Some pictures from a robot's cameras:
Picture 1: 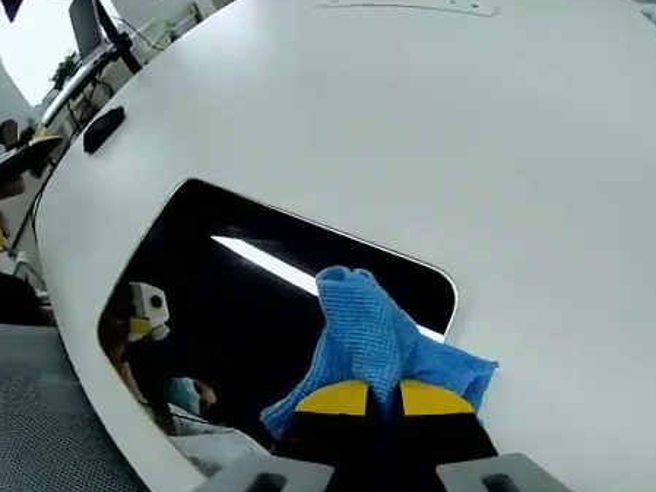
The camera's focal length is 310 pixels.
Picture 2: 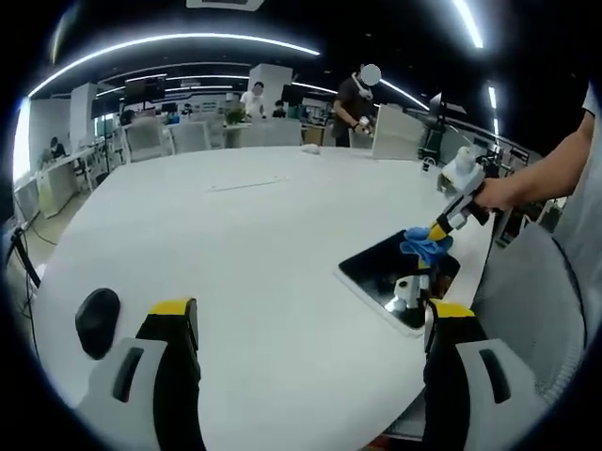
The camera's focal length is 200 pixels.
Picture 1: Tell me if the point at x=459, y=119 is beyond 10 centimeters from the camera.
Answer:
Yes
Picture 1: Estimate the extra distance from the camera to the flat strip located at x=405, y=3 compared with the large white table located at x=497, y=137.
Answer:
15.4 centimeters
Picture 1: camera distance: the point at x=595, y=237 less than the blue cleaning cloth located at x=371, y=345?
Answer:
No
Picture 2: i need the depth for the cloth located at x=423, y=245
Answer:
35.5 centimeters
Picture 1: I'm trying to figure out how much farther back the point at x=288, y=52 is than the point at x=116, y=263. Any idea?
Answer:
8.8 centimeters
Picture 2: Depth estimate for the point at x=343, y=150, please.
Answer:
150.8 centimeters
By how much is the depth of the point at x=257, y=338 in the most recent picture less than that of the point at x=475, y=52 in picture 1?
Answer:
3.1 centimeters
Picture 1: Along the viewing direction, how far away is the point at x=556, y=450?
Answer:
8.7 centimeters
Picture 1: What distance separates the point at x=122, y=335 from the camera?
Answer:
18.4 centimeters
